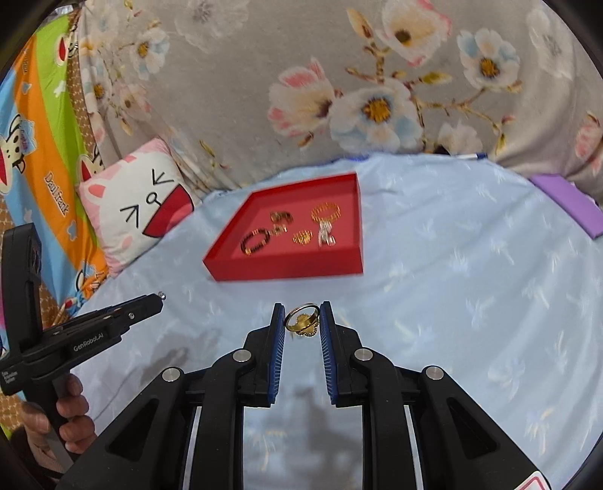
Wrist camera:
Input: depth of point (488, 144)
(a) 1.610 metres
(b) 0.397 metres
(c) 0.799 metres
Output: b
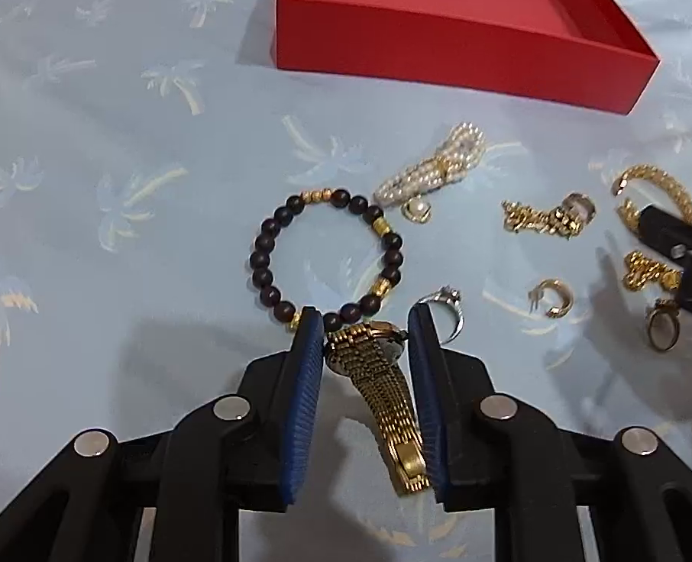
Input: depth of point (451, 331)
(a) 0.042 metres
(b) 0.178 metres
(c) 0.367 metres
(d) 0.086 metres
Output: b
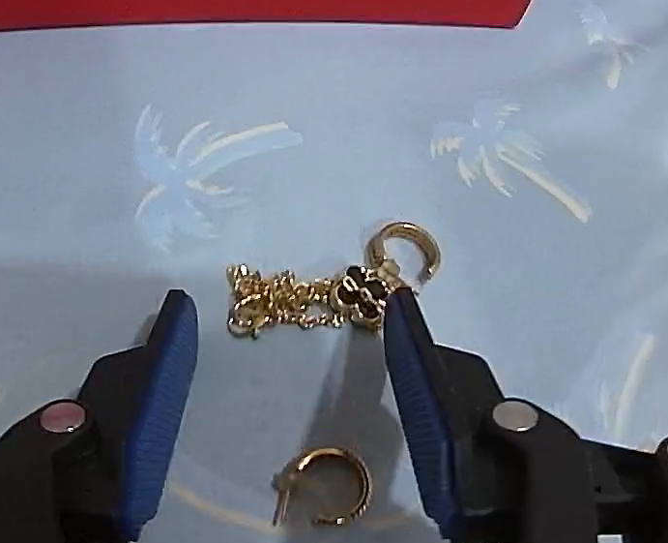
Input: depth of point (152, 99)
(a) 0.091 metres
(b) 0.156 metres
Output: b
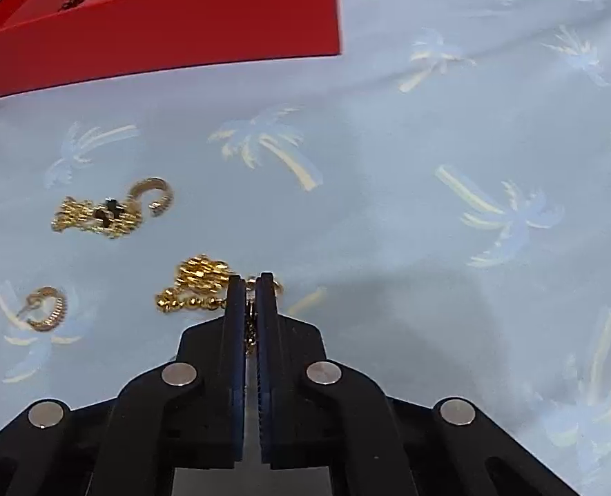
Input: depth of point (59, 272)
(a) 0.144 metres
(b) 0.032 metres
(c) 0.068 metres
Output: a
